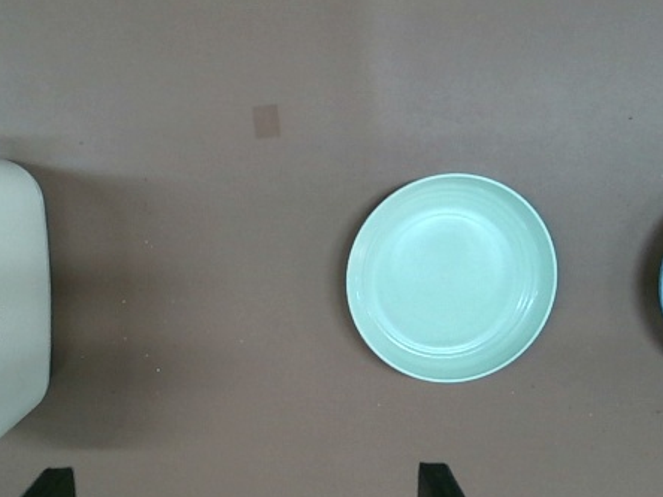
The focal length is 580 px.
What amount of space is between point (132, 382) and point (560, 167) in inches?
18.43

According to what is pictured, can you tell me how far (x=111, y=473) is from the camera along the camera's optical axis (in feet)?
1.858

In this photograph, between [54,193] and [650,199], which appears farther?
[650,199]

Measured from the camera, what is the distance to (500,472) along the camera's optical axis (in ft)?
1.968

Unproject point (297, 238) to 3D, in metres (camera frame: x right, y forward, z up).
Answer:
(-0.034, 0.559, 0.010)

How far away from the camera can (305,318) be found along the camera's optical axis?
0.567 m

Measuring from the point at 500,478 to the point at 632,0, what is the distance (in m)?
0.481

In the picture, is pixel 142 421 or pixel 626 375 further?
pixel 626 375

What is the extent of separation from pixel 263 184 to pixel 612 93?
0.343 metres

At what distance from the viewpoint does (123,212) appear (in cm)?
54.2

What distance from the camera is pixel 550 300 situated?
0.565 metres

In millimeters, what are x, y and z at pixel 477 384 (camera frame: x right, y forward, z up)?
(144, 588, -136)

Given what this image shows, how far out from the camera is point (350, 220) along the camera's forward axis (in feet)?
1.843

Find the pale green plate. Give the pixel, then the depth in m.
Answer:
[453,358], 0.571 m

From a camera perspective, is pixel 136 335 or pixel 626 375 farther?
pixel 626 375

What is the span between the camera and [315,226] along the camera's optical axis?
559 millimetres

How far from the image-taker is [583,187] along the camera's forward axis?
578mm

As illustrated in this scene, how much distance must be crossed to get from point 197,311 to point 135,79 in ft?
0.746
